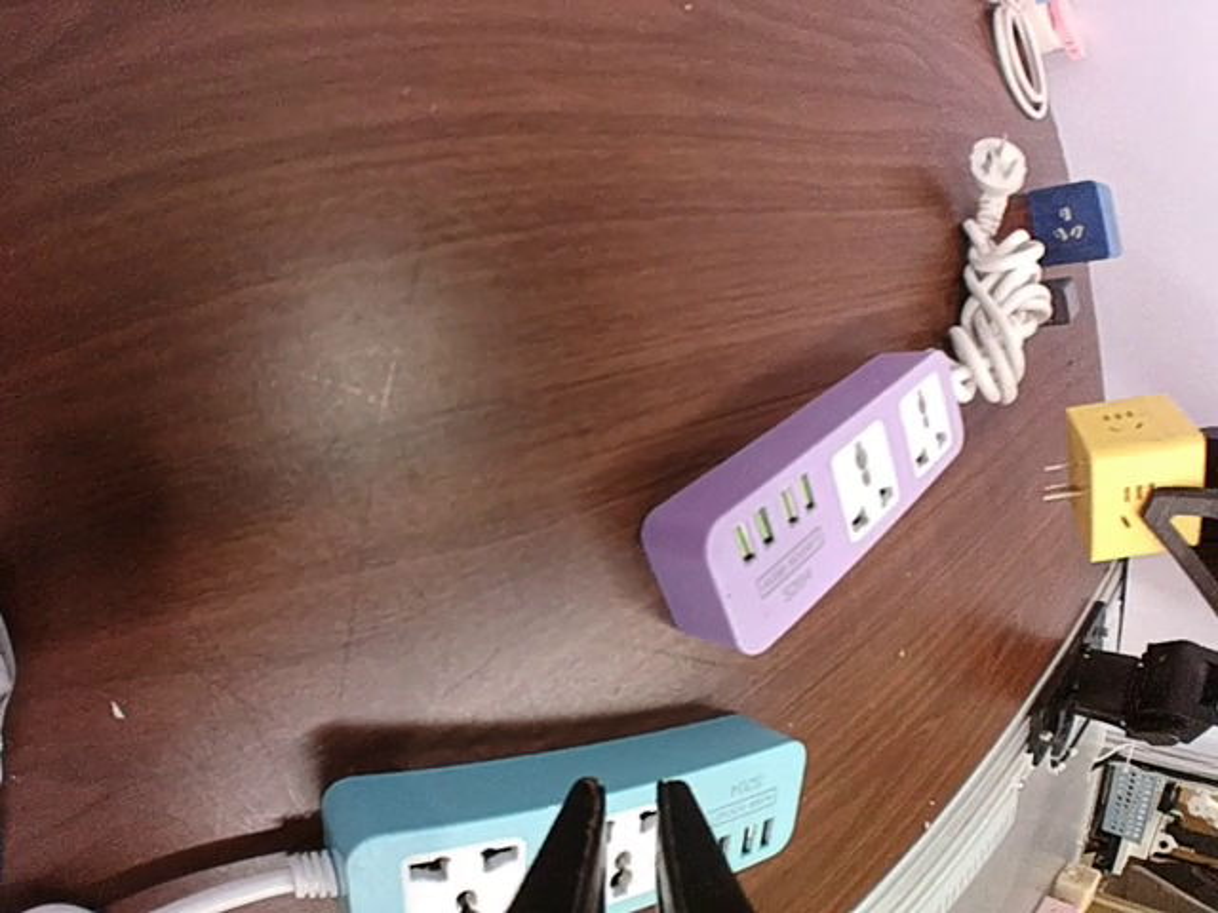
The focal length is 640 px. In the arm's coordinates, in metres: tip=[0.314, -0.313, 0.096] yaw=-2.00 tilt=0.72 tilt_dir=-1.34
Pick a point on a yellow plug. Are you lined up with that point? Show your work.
Yellow plug: at (1139, 446)
Spot straight below the gripper: (447, 663)
Offset right in the image ~ 0.266 m
Offset up in the image ~ 0.065 m
Image right, in the arm's axes = (cos(yaw), sin(yaw)) = (cos(-2.00), sin(-2.00)) = (-0.416, -0.909)
Image up, in the arm's axes = (-sin(yaw), cos(yaw)) = (0.909, -0.416)
Move = offset right * image right + offset up * image up = 0.266 * (-0.416, -0.909) + 0.065 * (0.909, -0.416) = (-0.052, -0.269) m
New position = tip + move = (0.314, -0.313) + (-0.052, -0.269) = (0.262, -0.582) m
Distance to move = sqrt((-0.052)**2 + (-0.269)**2) = 0.274 m
Lined up (within 0.02 m)? 0.274 >= 0.02, so no
